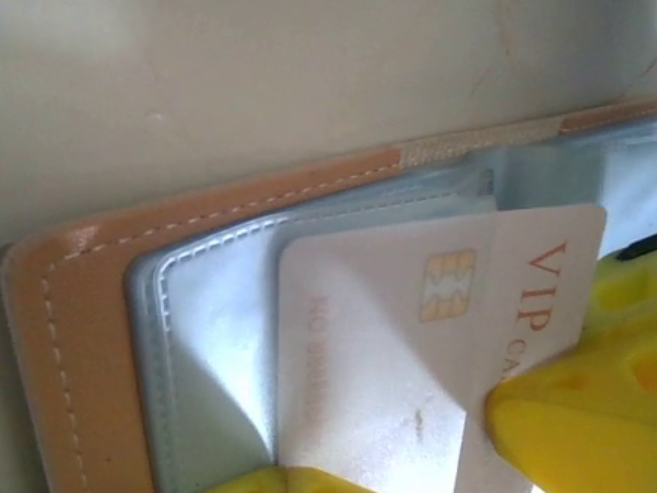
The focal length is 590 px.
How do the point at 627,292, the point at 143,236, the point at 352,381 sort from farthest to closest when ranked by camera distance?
1. the point at 627,292
2. the point at 352,381
3. the point at 143,236

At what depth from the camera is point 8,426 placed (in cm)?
6.6

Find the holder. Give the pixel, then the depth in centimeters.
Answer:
(74, 370), 6.4 centimeters

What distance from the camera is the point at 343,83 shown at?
0.084 metres

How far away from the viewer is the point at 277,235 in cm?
7.6

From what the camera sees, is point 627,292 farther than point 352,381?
Yes

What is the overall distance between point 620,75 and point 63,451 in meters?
0.131

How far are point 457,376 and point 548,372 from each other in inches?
0.61

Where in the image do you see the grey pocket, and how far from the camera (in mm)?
(202, 355), 73 mm

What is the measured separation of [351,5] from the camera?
80mm

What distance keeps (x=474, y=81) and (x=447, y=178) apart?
1.8 centimetres

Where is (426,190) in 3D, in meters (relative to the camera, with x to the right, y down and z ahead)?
(0.015, -0.009, 0.093)

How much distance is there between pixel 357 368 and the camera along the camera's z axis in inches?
3.52

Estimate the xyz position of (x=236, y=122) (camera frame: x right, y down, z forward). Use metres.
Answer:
(-0.012, -0.015, 0.074)

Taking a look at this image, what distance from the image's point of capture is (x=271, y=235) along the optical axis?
0.246 ft

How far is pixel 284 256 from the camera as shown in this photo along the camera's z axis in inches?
3.00

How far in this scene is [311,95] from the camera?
0.081 m

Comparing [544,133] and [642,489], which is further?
[544,133]
